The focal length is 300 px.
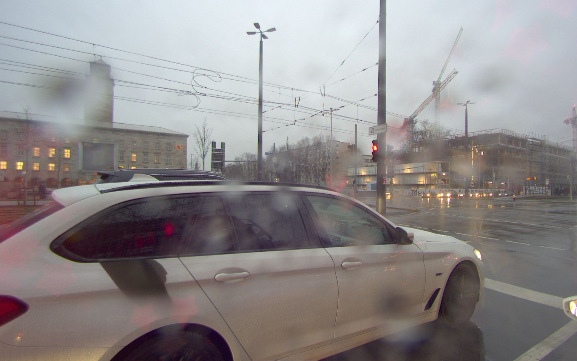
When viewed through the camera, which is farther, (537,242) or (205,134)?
(205,134)

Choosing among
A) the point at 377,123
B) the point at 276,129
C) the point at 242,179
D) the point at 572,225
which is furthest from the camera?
the point at 276,129

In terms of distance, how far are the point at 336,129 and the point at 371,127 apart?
178cm

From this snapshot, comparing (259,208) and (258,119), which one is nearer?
(259,208)

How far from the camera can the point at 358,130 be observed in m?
15.1

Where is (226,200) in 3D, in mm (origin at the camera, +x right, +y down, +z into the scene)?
(-461, 120, 2118)

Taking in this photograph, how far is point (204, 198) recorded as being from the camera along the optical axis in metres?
2.08

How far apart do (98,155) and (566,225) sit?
2139 inches

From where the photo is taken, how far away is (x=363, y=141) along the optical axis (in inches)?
594

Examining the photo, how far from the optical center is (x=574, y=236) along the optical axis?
8.60 metres

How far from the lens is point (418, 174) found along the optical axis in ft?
249

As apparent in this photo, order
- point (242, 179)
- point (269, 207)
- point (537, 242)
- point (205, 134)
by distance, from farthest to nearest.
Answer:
1. point (205, 134)
2. point (537, 242)
3. point (242, 179)
4. point (269, 207)

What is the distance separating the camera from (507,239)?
7.86 meters

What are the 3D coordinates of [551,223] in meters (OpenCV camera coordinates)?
(9.80, 1.46, 11.10)

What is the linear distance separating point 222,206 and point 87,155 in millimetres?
53998

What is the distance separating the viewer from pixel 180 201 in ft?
6.36

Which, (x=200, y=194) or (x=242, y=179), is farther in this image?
(x=242, y=179)

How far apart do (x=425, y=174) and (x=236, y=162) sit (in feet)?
264

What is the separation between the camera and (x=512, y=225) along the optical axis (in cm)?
1064

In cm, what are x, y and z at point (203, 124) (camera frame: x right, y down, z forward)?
(-646, -409, 2185)

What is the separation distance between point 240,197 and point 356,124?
45.1 ft

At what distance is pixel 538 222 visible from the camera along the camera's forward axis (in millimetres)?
11394

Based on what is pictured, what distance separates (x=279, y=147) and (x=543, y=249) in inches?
723
